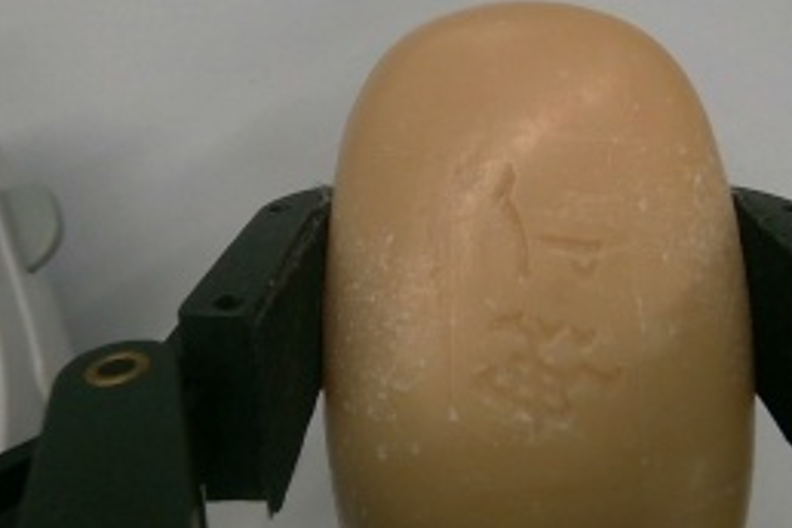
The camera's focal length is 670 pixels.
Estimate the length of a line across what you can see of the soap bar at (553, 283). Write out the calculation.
True span ≈ 5.2 cm
Edges: (330, 283), (744, 283)
Span in pixels = 744 − 330 = 414 px
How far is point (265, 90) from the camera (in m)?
0.198
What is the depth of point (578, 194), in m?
0.079
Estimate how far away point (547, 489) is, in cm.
7.1
